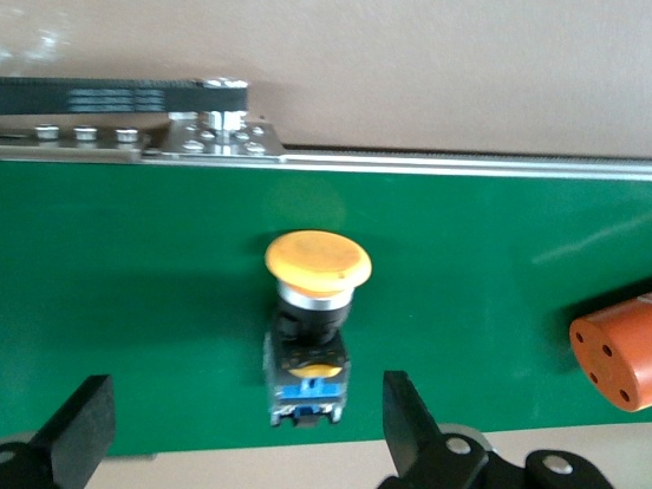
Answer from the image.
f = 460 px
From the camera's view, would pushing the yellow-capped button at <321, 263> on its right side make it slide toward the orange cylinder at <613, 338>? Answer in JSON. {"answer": "no"}
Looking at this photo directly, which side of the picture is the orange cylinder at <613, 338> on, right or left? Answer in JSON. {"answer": "right"}
